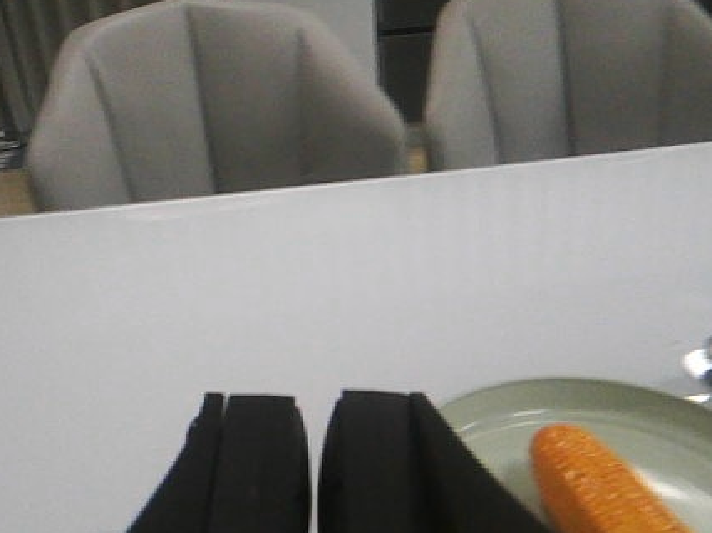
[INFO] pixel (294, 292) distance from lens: 65.8 centimeters
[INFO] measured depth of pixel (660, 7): 118.0 centimeters
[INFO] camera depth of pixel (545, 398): 47.2 centimeters
